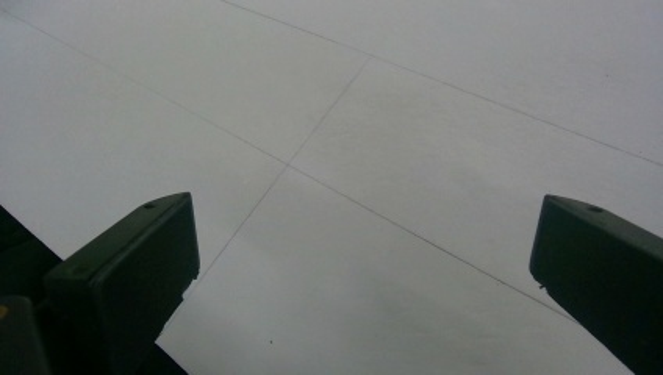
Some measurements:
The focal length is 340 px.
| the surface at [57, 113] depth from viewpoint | 23.2 cm |
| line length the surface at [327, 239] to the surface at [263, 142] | 7.2 cm |
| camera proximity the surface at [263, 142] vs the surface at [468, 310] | the surface at [468, 310] |
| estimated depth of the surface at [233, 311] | 16.3 cm |
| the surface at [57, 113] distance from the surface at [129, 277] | 23.6 cm |
